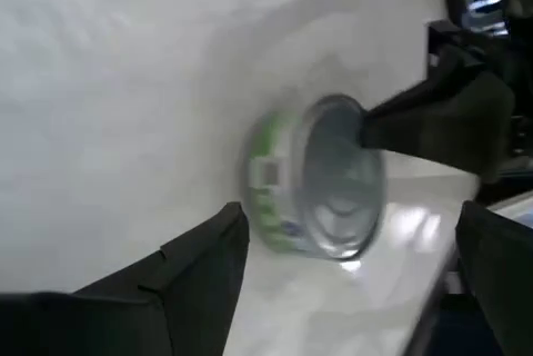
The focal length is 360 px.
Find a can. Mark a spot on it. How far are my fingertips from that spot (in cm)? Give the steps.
Where the fingertips would meet: pixel (351, 222), depth ≈ 11.0 cm
Can: pixel (313, 188), depth ≈ 17.6 cm
Ahead = object depth - fingertip depth = 17.6 - 11.0 = 6.6 cm
Right of the fingertips ≈ -1.2 cm
Down from the fingertips ≈ -0.5 cm
Total distance = √(ahead² + right² + down²) = √(6.6² + (-1.2)² + (-0.5)²) = 6.7 cm
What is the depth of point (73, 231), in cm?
11.5
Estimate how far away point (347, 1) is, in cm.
27.2
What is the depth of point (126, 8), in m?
0.135
